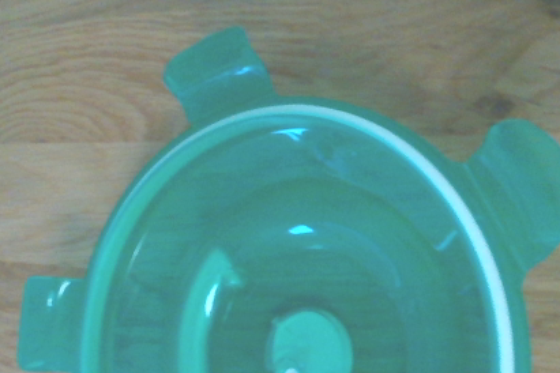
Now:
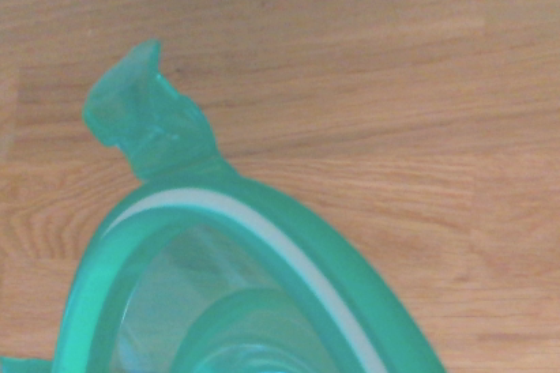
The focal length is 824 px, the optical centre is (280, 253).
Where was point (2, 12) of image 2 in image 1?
out of view
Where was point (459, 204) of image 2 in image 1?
[303, 50]
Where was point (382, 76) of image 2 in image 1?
out of view
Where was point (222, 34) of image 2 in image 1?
out of view
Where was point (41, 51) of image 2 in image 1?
out of view
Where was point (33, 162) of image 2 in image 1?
out of view
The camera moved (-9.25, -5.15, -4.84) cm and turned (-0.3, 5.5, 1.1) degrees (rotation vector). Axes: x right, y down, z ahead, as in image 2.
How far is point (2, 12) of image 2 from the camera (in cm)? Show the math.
Same point in image 1: out of view, so can't triangulate
Depth by eye: about 44.1 cm
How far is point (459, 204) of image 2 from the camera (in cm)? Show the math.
Same point in image 1: (303, 50)
Lens distortion: small
Without the rotation = (303, 50) rotated by (0.3, -5.5, -1.1) degrees = (220, 45)
Parallax in x = 220 - 459 = -239 px
Pixels from centre = 220 - 280 = -60 px
Depth = (focal length * move right - pixels from centre * move ahead) / parallax = (824 * (-9.25) - (-60) * (-4.84)) / (-239) = (-7622 - 290.4) / (-239) = -7912.4 / (-239) = 33.1 cm
